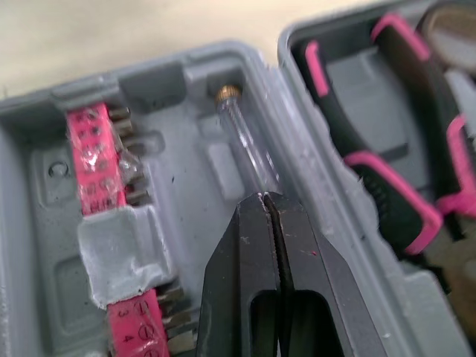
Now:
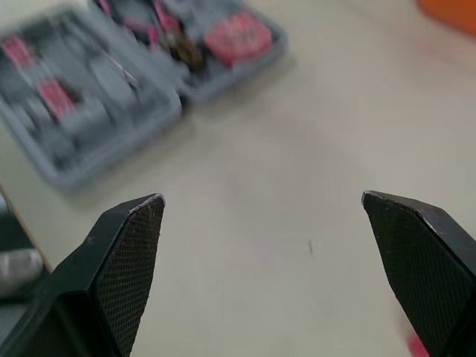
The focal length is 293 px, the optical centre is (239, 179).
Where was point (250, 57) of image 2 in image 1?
out of view
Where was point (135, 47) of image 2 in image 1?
[383, 283]
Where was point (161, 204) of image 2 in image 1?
on the gripper
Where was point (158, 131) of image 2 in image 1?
out of view
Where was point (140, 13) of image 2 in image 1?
[397, 136]
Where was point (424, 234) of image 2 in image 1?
on the gripper
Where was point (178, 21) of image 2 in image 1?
out of view
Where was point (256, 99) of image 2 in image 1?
out of view
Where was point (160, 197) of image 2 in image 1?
on the gripper
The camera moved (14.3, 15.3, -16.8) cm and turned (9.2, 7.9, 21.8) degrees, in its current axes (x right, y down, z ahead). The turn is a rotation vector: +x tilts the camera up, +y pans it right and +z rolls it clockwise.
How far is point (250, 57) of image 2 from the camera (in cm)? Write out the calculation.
Match in image 1: out of view, so can't triangulate
Depth ≈ 26.0 cm
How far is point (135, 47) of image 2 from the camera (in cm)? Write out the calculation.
Match in image 1: (383, 283)
Lens distortion: small
With the camera's turn undone = (383, 283) rotated by (-9.2, -7.9, -21.8) degrees = (379, 275)
Parallax in x = 379 − 135 = 244 px
Pixels from centre = 379 − 239 = 140 px
Depth = (focal length × move right − pixels from centre × move ahead) ÷ parallax = (293 × 14.3 − 140 × (-16.8)) ÷ 244 = (4189.9 − (-2352)) ÷ 244 = 6541.9 ÷ 244 = 26.8 cm
